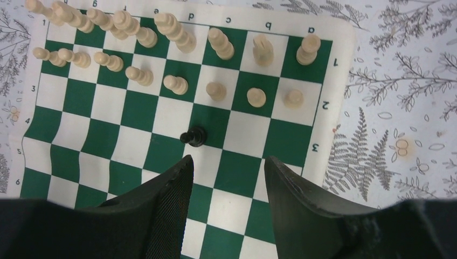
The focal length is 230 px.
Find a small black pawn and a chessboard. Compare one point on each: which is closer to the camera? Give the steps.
Small black pawn: pixel (192, 137), depth ≈ 20.0 cm
Chessboard: pixel (96, 143), depth ≈ 24.4 cm
Comparison: 20.0 < 24.4
Closer: small black pawn
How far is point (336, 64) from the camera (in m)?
0.197
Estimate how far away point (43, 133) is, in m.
0.257
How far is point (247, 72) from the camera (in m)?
0.212
